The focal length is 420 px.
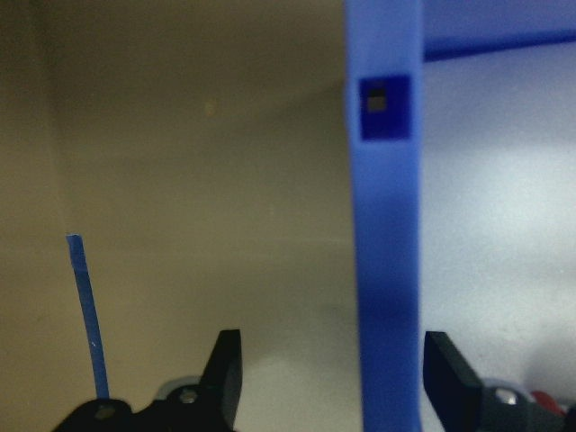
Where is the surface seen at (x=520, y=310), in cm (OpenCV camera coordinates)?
(11.1, 4.6, 20.1)

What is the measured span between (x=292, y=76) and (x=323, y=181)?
5.3cm

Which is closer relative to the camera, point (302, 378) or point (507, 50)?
point (507, 50)

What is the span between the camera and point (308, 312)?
231 mm

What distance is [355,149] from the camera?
7.2 centimetres

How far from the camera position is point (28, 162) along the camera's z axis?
24.0cm

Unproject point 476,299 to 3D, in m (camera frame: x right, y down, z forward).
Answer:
(0.090, 0.040, 0.203)

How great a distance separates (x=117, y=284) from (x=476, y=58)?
227 mm

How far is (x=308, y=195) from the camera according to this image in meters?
0.215

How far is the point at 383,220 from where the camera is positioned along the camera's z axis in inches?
2.96

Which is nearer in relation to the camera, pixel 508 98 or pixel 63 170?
pixel 508 98

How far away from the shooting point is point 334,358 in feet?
0.771

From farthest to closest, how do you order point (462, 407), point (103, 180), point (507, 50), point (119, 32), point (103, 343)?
point (103, 343)
point (103, 180)
point (119, 32)
point (507, 50)
point (462, 407)

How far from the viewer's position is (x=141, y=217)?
9.27 inches

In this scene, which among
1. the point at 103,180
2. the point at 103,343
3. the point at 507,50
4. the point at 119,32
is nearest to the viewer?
the point at 507,50

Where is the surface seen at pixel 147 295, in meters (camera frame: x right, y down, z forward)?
(-0.086, 0.047, 0.248)

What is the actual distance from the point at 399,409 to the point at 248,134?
15.5 cm

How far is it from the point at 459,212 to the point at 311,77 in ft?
0.312

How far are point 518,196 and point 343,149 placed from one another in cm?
8.3

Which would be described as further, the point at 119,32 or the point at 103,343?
the point at 103,343

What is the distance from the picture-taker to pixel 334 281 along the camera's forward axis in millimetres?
223

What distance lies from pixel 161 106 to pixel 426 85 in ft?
0.434

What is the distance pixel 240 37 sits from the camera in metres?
0.201
